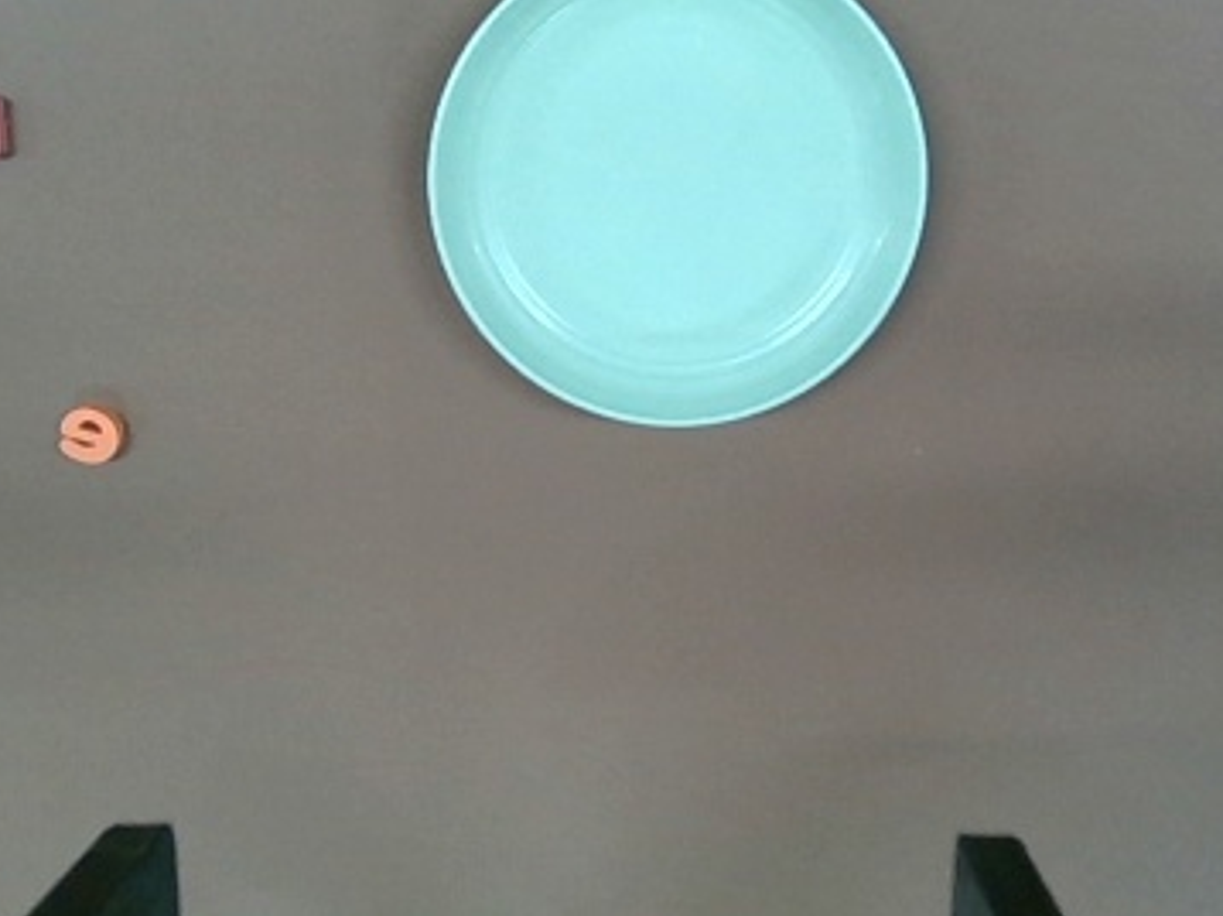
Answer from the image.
Relative to the camera, the blue plate at (674, 155) sits at a depth of 542 millimetres.
Measured across, the blue plate at (674, 155) comes to 197 millimetres.
